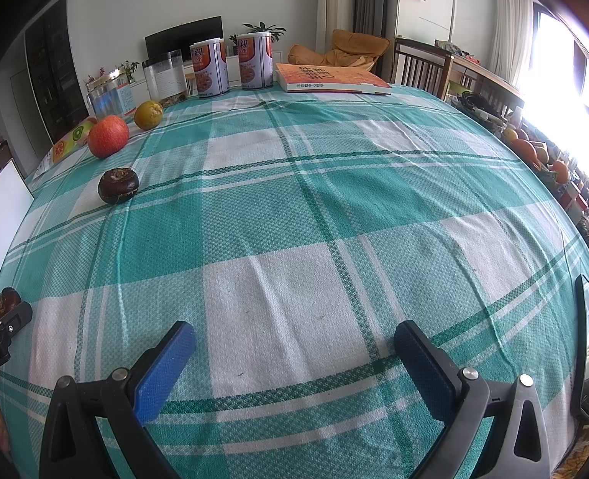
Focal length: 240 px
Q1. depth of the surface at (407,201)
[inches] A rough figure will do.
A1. I'd say 7 in.

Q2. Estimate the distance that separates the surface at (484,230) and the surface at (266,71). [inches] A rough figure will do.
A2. My estimate is 17 in.

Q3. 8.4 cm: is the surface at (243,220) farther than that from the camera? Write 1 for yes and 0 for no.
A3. 1

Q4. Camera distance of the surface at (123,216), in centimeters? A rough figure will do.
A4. It's 16 cm away.

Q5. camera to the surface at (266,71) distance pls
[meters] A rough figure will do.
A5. It's roughly 0.36 m from the lens.

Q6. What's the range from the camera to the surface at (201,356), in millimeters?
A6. I'd estimate 98 mm.

